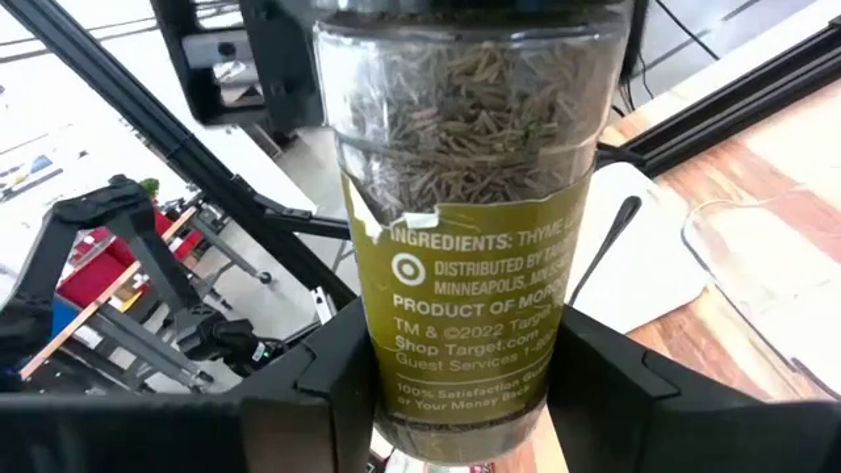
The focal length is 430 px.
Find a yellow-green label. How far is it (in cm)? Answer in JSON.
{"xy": [465, 267], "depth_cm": 6.4}
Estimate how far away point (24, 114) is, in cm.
382.1
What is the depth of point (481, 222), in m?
0.060
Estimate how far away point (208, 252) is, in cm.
400.6
